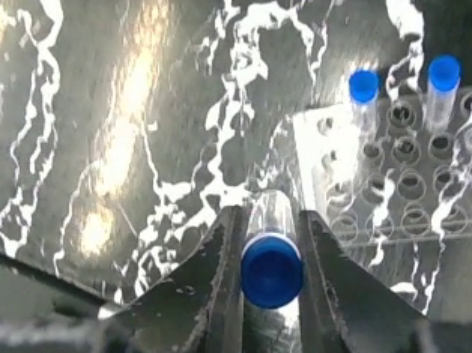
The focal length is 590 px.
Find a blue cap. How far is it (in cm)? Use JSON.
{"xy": [269, 260], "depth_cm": 12.0}
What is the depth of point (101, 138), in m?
0.379
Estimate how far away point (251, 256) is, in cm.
12.0
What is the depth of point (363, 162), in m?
0.328
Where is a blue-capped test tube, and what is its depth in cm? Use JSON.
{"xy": [444, 69], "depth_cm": 25.0}
